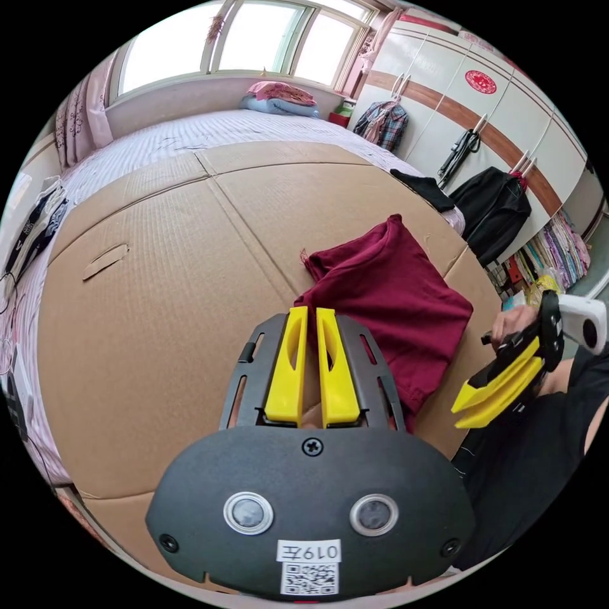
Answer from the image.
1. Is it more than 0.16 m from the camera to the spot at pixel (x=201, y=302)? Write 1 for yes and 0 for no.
1
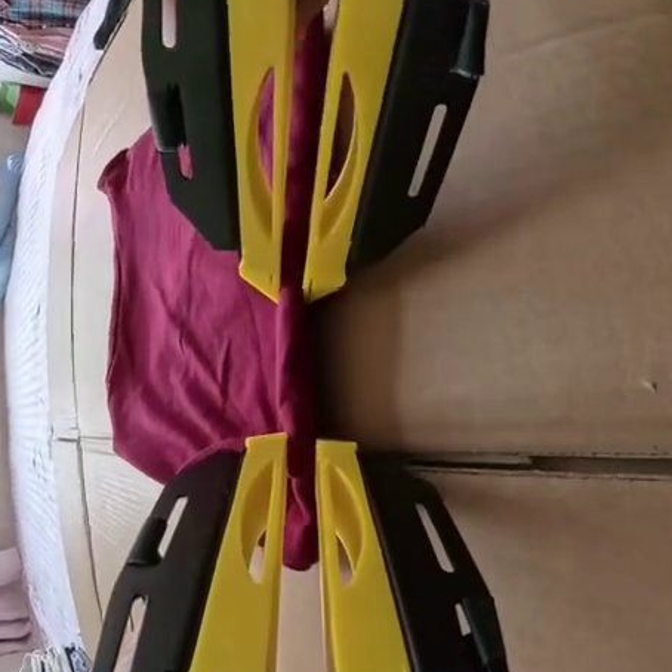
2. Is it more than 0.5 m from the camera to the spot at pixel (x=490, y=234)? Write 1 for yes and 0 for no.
0
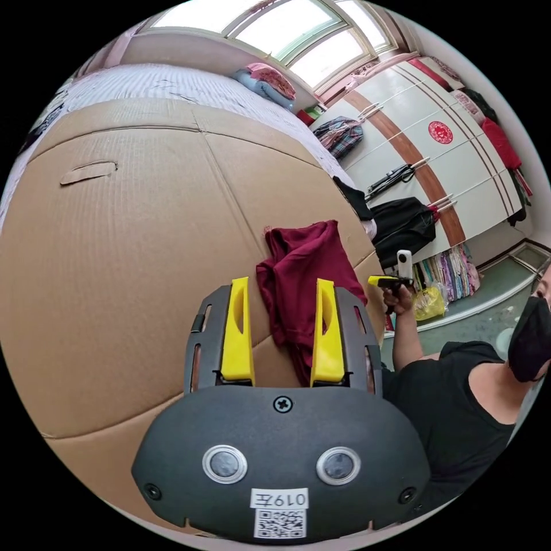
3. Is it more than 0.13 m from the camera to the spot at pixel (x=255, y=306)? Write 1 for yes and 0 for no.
1
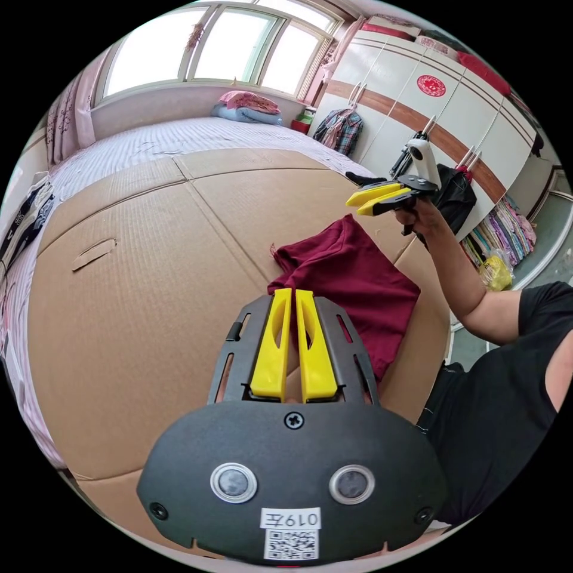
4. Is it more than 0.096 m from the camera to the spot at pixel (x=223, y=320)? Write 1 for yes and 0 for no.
1
